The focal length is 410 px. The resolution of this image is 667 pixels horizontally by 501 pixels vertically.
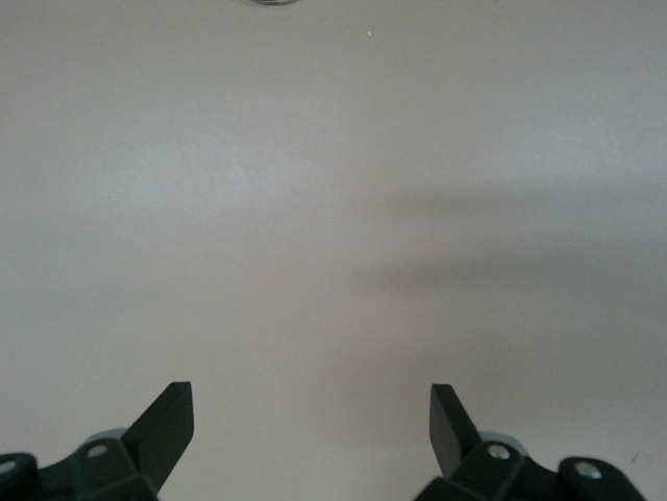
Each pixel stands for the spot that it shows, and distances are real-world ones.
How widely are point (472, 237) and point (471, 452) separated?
458 millimetres

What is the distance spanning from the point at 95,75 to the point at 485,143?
505 mm

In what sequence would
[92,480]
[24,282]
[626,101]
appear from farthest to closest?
[24,282]
[626,101]
[92,480]

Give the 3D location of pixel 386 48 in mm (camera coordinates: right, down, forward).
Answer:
(61, -256, 497)

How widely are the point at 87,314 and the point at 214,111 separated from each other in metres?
0.34

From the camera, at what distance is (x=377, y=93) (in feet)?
1.65

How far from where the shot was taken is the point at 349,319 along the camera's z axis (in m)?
0.56

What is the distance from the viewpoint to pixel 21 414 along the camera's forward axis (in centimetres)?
59.8

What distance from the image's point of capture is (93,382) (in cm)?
58.5

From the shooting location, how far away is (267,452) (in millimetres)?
590

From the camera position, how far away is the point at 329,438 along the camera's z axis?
0.58 meters

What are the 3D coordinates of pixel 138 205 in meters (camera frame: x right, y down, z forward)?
(-0.266, -0.068, 0.540)

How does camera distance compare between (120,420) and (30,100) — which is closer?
(30,100)

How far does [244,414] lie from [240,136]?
0.39 metres

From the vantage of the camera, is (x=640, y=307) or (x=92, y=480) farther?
(x=640, y=307)

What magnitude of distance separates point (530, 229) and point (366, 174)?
22.4 centimetres

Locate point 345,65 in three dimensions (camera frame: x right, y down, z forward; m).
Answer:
(0.011, -0.237, 0.501)

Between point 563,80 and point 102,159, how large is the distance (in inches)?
23.44

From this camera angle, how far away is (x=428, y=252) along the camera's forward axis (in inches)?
21.01

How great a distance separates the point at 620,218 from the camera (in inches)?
20.27

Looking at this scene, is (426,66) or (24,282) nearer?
(426,66)

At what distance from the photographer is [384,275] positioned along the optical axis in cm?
54.1

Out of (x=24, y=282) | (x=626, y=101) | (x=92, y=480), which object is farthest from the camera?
(x=24, y=282)
